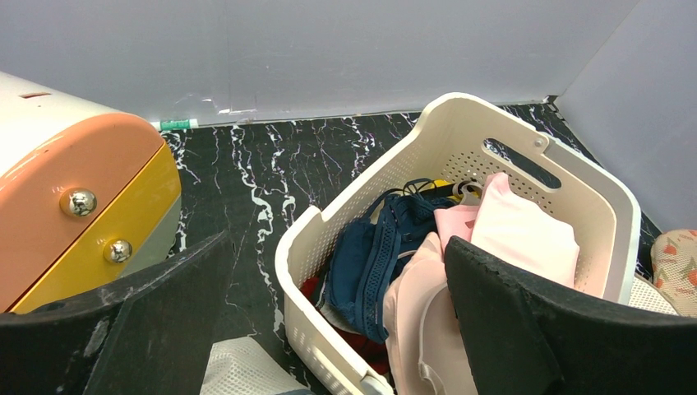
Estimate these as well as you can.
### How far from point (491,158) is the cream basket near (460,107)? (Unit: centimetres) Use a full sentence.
In the real scene, the cream basket near (460,107) and point (491,158) are separated by 8.7 centimeters, point to point.

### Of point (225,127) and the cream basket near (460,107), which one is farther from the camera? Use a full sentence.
Between point (225,127) and the cream basket near (460,107), the one that lies farther from the camera is point (225,127).

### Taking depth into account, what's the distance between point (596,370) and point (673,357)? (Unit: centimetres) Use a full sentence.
In the real scene, point (596,370) and point (673,357) are separated by 1.4 centimeters, point to point.

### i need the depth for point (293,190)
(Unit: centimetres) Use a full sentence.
The distance from the camera to point (293,190) is 56.7 centimeters.

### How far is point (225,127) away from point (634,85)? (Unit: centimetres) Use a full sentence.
Measured point to point, point (225,127) and point (634,85) are 81.2 centimeters apart.

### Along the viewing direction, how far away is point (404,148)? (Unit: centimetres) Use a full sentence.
Point (404,148) appears at a camera distance of 43.4 centimeters.

